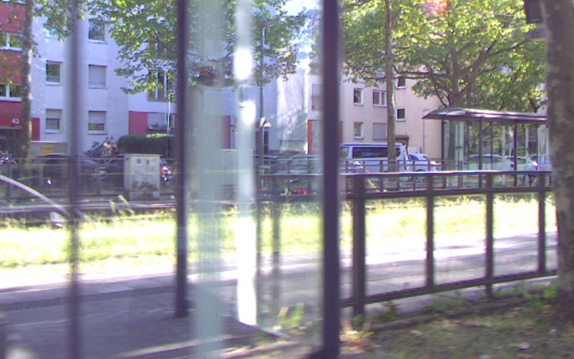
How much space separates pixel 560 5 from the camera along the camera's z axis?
5097 millimetres

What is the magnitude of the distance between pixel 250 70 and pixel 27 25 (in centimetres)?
1166

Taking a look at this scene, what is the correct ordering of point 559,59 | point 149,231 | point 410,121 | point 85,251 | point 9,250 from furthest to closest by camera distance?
1. point 410,121
2. point 149,231
3. point 85,251
4. point 9,250
5. point 559,59

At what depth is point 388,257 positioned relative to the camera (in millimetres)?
6768

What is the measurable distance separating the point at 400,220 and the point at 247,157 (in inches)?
375

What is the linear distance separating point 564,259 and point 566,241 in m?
0.13

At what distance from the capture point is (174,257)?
8.09 meters

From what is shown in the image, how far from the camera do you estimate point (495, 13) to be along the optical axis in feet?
124

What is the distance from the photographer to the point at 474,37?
121ft

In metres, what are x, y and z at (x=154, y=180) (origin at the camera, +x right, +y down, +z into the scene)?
(-3.14, 0.04, 15.37)

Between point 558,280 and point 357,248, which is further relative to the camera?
point 558,280

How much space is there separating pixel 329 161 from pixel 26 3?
40.7 feet

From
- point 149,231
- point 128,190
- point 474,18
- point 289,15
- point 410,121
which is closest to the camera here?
point 149,231

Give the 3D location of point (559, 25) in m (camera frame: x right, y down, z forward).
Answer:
(1.90, -1.06, 5.08)

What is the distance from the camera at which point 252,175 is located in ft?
12.7

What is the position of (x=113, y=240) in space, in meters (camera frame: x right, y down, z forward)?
(-2.42, 0.82, 8.98)

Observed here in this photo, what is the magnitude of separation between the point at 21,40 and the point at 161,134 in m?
23.6

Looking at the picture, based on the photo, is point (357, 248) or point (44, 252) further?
point (44, 252)

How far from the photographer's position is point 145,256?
8.18 meters

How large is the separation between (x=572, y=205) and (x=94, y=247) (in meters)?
5.62

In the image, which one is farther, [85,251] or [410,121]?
[410,121]

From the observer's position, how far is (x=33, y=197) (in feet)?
43.8

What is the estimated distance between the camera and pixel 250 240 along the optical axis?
12.9 feet
